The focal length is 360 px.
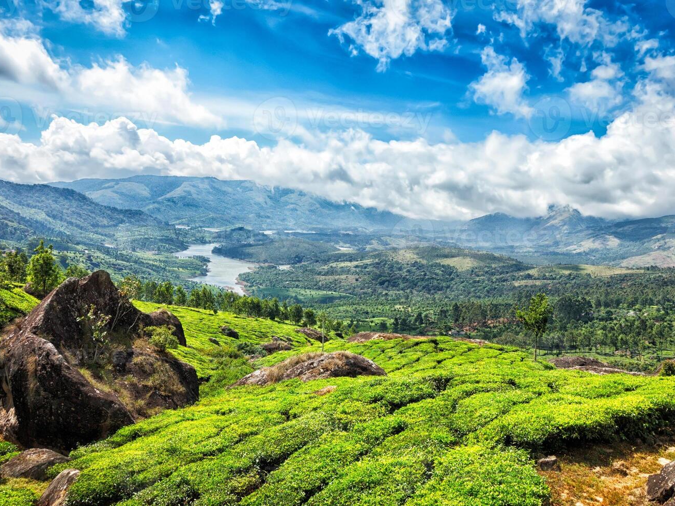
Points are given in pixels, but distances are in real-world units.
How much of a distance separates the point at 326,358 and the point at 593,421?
28.4 meters

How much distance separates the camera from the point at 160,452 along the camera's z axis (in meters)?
23.4

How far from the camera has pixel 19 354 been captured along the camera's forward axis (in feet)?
95.8

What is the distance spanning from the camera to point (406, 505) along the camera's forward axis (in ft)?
45.6

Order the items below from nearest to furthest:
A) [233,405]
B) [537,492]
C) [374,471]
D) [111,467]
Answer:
[537,492], [374,471], [111,467], [233,405]

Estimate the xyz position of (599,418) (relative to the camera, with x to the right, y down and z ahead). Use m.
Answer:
(13.37, 8.49, 16.66)

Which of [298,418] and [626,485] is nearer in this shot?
[626,485]

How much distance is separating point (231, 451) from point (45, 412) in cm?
1404

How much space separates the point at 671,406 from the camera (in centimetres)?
1723

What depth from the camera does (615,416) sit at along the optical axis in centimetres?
1701

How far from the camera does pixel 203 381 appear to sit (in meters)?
54.9

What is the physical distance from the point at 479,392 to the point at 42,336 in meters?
34.5

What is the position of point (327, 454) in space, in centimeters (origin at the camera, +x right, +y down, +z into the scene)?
(-34, 1078, 1935)

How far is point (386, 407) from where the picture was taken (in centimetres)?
2482

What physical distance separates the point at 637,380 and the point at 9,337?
5078 centimetres

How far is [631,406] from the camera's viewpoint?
17168 mm

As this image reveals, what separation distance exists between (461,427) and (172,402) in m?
29.0

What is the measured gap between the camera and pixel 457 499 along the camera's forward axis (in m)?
13.6

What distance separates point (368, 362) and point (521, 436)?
81.5 feet

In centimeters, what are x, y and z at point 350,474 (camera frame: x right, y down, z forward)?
(79, 1049, 1698)

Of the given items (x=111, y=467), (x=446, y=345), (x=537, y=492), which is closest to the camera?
(x=537, y=492)

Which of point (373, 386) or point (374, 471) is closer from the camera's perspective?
point (374, 471)

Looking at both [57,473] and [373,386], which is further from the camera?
[373,386]
